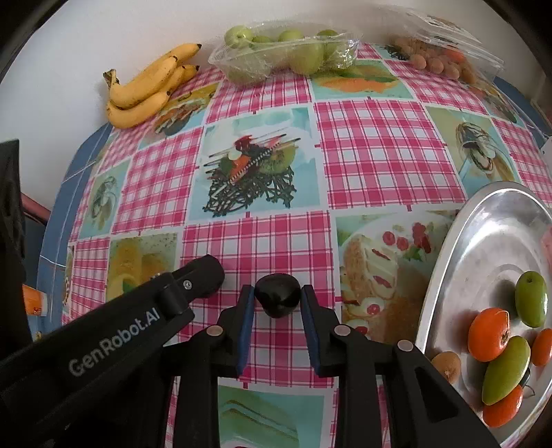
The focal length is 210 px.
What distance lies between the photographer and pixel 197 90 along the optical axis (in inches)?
10.12

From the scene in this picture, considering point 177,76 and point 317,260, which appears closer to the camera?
point 317,260

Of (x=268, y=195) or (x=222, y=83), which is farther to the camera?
(x=222, y=83)

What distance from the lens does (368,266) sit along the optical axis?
0.418 ft

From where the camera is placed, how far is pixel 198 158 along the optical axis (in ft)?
0.64

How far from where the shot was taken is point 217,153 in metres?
0.19

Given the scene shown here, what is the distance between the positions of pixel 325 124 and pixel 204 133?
0.425 feet

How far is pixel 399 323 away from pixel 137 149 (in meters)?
0.36

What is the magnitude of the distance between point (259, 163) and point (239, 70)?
0.13 m

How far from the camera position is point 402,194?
0.14 m

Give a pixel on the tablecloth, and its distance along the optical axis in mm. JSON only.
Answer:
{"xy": [380, 155], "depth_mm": 149}

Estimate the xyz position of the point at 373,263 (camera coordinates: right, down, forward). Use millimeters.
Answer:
(64, 17, 127)

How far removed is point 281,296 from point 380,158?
13.1 cm

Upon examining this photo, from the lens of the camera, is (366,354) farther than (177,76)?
No

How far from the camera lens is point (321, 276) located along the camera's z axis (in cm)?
13.3

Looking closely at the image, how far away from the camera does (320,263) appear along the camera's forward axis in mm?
136

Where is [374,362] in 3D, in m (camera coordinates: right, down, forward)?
(0.033, 0.042, 0.056)

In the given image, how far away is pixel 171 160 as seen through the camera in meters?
0.21
